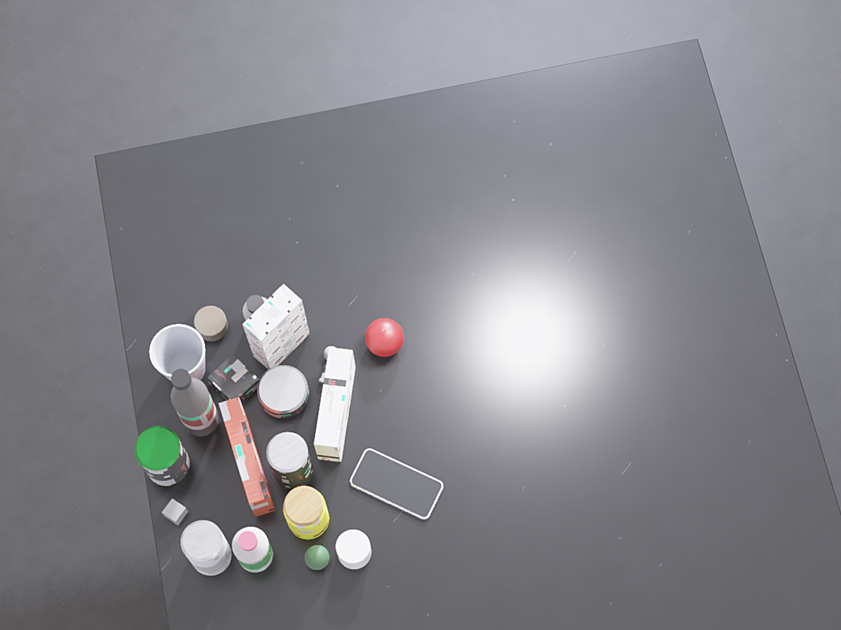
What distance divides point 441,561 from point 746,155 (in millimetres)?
1409

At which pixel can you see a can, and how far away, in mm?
[289, 460], 2627 mm

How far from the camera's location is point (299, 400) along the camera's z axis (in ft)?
9.025

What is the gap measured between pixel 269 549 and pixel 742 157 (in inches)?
61.87

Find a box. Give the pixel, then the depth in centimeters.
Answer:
[233, 379], 276.5 centimeters

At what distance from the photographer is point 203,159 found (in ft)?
9.647

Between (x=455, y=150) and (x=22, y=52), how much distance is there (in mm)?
1315

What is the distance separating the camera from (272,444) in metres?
2.635

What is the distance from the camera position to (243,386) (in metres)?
2.761

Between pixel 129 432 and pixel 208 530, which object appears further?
pixel 129 432

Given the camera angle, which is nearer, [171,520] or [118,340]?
[171,520]

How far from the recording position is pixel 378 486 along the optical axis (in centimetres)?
272.6

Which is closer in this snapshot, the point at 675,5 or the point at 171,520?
the point at 171,520

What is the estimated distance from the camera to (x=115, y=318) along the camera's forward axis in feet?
11.652

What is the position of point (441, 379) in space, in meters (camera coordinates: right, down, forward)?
(0.035, 0.110, 2.796)

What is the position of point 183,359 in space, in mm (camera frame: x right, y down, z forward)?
(-404, 76, 2810)

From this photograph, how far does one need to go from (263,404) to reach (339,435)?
160 millimetres

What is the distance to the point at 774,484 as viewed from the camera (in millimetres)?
2727

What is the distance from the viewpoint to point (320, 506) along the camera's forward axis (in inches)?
103.01
